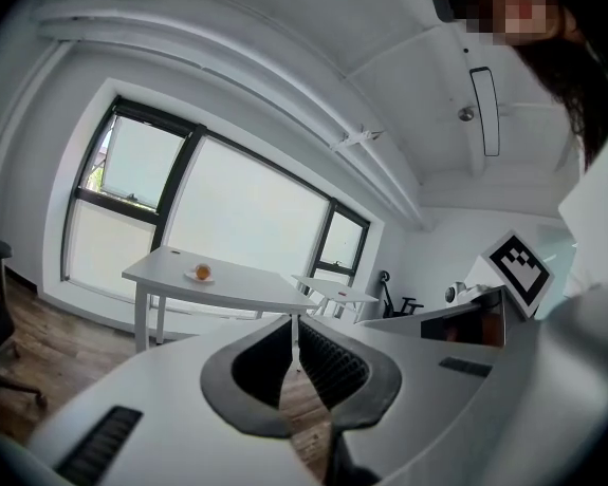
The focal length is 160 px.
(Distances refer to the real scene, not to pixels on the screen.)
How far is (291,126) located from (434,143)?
7.534ft

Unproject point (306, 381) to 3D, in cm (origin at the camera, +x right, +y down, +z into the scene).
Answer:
(2.7, 116.4, 110.1)

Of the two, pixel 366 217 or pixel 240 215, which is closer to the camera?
pixel 240 215

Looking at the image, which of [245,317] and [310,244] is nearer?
[245,317]

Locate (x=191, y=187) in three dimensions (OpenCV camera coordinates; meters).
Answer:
(-0.955, -0.470, 1.140)

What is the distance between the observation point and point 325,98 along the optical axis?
2.647ft

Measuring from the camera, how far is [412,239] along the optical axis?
2661 mm

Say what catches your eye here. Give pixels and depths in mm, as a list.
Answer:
- little dish (199, 277): 609 mm
- white table (251, 291): 728 mm

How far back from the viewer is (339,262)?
7.502ft

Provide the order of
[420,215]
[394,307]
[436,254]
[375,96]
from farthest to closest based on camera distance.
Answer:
1. [394,307]
2. [436,254]
3. [420,215]
4. [375,96]

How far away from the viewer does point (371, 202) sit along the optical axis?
78.56 inches

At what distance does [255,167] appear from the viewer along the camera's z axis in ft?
4.641

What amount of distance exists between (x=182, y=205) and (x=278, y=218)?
0.926 metres

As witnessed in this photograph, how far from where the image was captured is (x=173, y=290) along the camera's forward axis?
46.4 centimetres

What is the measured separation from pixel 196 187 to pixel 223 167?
1.001 ft

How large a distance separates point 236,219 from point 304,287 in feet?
3.670

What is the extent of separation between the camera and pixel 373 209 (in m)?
2.046

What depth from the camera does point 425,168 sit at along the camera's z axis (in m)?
2.478
